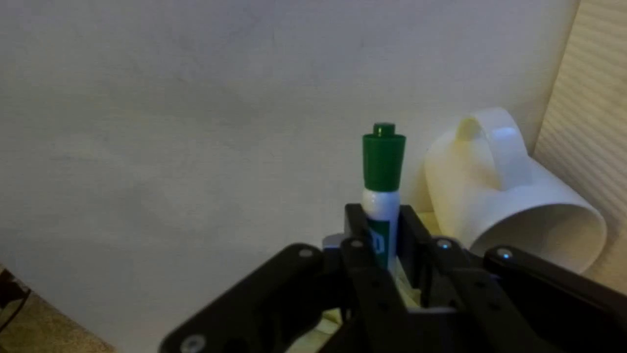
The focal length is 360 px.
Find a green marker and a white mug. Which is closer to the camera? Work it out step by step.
Green marker: at (384, 143), depth ≈ 14.7 cm
White mug: at (503, 204), depth ≈ 19.2 cm
Compare the depths: 14.7 < 19.2
Closer: green marker
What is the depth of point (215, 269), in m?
0.354
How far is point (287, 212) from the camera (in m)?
0.316
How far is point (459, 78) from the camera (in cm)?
25.5
